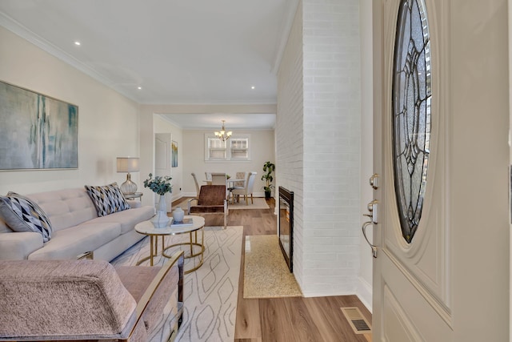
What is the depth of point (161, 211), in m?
2.635
